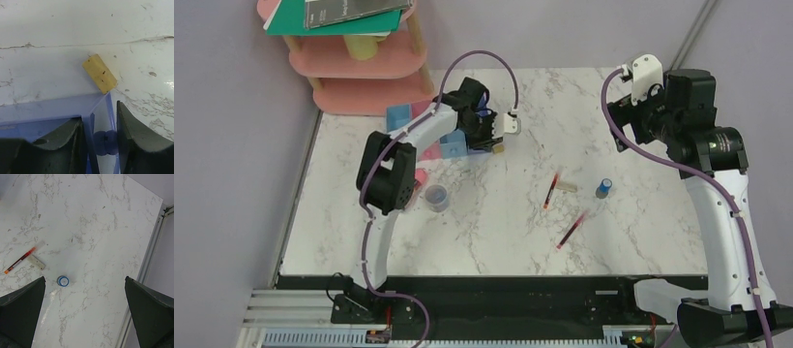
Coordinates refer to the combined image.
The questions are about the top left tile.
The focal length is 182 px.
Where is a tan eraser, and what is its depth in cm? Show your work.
Location: (99, 80)
Edges: (88, 58), (111, 89)
Span in the image = sqrt((111 - 88)^2 + (89 - 58)^2) = 39 px
Physical span: about 3.3 cm
Depth = focal length * physical span / span in the image = 182 * 3.3 / 39 = 15.4 cm
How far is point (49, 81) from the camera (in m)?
0.182
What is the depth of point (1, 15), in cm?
17.2
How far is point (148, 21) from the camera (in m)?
0.152
